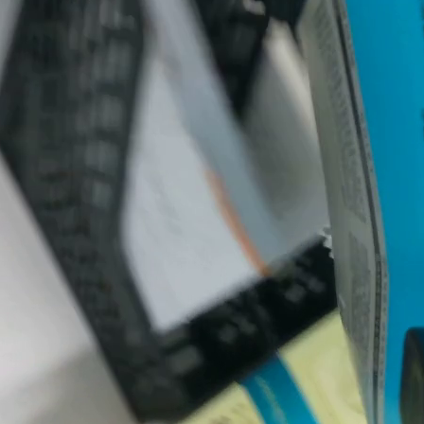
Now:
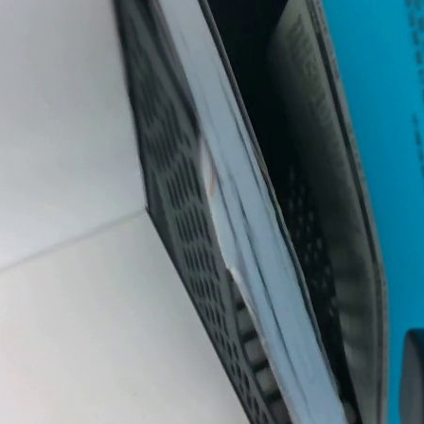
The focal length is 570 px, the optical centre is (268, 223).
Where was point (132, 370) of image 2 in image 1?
[7, 284]
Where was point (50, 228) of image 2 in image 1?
out of view
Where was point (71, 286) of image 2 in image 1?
out of view
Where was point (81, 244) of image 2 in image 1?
out of view
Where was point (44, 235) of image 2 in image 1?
out of view
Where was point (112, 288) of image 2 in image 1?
out of view
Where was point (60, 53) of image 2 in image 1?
out of view
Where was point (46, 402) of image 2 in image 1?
out of view
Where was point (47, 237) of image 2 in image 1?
out of view
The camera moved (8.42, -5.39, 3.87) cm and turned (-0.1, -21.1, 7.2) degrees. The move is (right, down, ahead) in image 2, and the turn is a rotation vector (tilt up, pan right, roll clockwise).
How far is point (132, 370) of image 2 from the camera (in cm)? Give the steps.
Match in image 1: (7, 284)
Lens distortion: small
With the camera's turn undone = (7, 284) rotated by (0.1, 21.1, -7.2) degrees = (241, 295)
Disparity in x = 241 - 132 = 109 px
Pixels from centre = 241 - 268 = -27 px
Depth = (focal length * move right - pixels from centre * move ahead) / disparity = (570 * 8.42 - (-27) * 3.87) / 109 = (4799.4 - (-104.49)) / 109 = 4903.89 / 109 = 45.0 cm
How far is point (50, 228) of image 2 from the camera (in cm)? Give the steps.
Match in image 1: out of view, so can't triangulate
Depth by eye ≈ 44.7 cm
